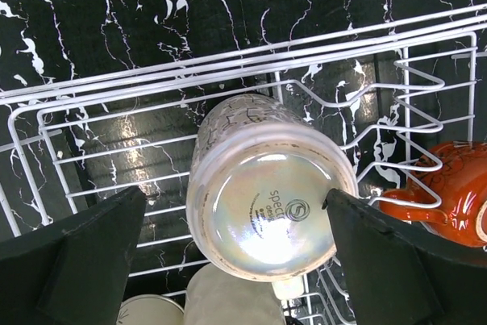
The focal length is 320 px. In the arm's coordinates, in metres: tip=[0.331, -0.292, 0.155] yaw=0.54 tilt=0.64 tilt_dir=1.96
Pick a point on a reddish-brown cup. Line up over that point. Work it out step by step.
Reddish-brown cup: at (464, 183)
Where the gripper would land: (237, 194)
Offset right in the image ≈ 0.169 m
Offset up in the image ≈ -0.016 m, ignoring height (the point only appears above the landing spot because of the viewpoint)
Image right, in the arm's axes = (cos(yaw), sin(yaw)) = (cos(0.54), sin(0.54)) = (0.858, 0.514)
Image up, in the arm's axes = (-sin(yaw), cos(yaw)) = (-0.514, 0.858)
Move = offset right * image right + offset up * image up = 0.169 * (0.858, 0.514) + (-0.016) * (-0.514, 0.858) = (0.153, 0.073) m
Goal = tip + move = (0.331, -0.292) + (0.153, 0.073) = (0.484, -0.219) m
Length of the move = sqrt(0.153^2 + 0.073^2) = 0.170 m
Lined up to begin with (within 0.02 m)? 0.170 >= 0.02, so no
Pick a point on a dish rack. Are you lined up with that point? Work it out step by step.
Dish rack: at (264, 69)
Where the gripper would land: (237, 194)
Offset right in the image ≈ 0.038 m
Offset up in the image ≈ 0.061 m
Image right, in the arm's axes = (cos(yaw), sin(yaw)) = (cos(0.54), sin(0.54)) = (0.858, 0.514)
Image up, in the arm's axes = (-sin(yaw), cos(yaw)) = (-0.514, 0.858)
Move = offset right * image right + offset up * image up = 0.038 * (0.858, 0.514) + 0.061 * (-0.514, 0.858) = (0.001, 0.072) m
Goal = tip + move = (0.331, -0.292) + (0.001, 0.072) = (0.332, -0.220) m
Length of the move = sqrt(0.001^2 + 0.072^2) = 0.072 m
Lined up (within 0.02 m)? 0.072 >= 0.02, so no
